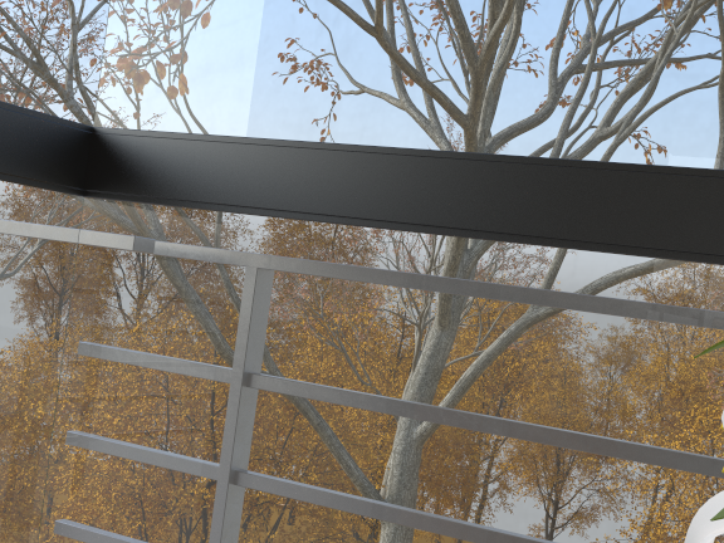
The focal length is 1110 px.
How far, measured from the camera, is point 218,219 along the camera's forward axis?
553 inches

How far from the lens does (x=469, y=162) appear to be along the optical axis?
1227mm

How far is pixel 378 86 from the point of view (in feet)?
12.4

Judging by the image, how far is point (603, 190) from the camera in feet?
3.77

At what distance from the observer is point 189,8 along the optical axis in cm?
1051

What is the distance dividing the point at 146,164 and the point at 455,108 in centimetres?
1113

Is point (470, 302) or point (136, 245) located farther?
point (470, 302)

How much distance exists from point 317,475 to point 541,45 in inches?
1381

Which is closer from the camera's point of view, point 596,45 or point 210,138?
point 210,138

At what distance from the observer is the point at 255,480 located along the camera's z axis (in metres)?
6.06

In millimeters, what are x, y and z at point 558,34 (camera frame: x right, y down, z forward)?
(2840, -3414, 16070)

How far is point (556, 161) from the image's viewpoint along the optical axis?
3.87 ft

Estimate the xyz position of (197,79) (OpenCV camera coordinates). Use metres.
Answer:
(-0.58, -0.68, 4.00)

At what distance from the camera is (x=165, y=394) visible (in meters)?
38.5

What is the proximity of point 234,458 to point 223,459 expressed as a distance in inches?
3.6

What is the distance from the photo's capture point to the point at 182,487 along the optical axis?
122 ft

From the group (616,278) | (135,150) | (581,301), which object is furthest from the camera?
(616,278)

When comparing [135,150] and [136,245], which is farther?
[136,245]

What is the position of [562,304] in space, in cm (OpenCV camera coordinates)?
(96, 16, 527)

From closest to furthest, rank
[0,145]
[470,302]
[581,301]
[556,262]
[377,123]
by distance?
[0,145] → [377,123] → [581,301] → [556,262] → [470,302]

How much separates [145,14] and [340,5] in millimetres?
7756

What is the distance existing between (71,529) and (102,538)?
0.18m

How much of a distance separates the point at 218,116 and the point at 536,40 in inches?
46.5
